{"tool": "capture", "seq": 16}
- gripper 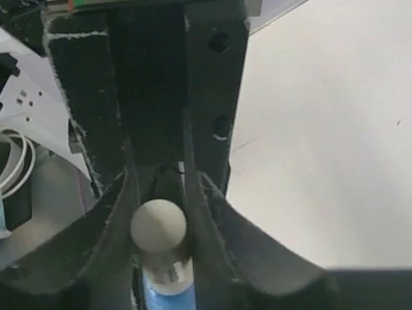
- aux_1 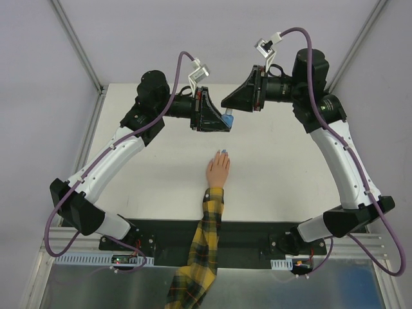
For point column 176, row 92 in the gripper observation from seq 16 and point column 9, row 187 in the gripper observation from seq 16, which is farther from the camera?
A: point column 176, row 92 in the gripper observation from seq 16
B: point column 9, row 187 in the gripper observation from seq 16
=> B
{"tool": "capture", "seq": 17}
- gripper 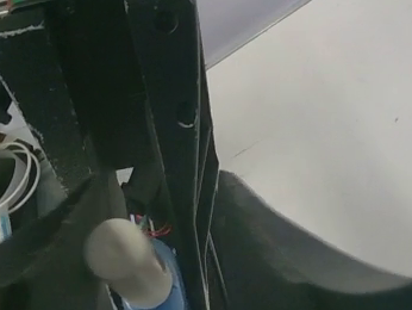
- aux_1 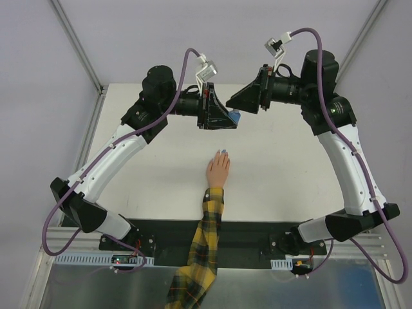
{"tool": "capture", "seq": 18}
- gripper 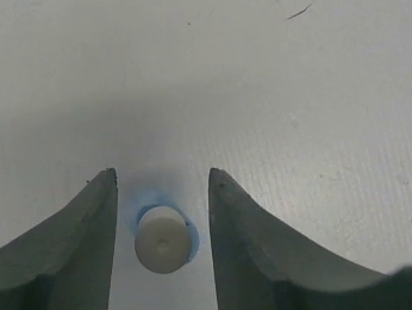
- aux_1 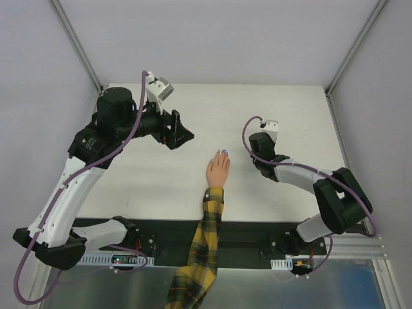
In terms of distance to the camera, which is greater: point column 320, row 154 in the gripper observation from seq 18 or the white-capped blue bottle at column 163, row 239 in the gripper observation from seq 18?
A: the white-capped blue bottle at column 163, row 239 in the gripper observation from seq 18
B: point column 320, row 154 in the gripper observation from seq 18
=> B
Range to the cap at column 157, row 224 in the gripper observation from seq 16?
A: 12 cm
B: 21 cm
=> A
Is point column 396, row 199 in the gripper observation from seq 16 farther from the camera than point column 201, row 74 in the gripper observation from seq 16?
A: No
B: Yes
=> B
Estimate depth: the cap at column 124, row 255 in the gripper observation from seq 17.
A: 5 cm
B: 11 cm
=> B
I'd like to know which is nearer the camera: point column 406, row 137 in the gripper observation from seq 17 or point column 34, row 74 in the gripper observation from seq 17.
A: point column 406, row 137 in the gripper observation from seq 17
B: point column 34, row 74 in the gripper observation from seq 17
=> B
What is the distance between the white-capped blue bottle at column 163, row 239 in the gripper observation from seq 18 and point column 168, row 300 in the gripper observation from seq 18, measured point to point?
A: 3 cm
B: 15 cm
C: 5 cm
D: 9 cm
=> D
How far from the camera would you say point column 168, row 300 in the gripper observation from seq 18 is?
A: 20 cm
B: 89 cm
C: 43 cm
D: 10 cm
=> A
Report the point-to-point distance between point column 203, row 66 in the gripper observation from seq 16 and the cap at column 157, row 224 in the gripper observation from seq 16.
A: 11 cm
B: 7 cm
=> B
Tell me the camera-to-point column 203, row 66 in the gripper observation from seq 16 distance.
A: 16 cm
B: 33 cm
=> A
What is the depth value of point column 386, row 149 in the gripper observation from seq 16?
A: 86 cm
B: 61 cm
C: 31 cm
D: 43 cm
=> B
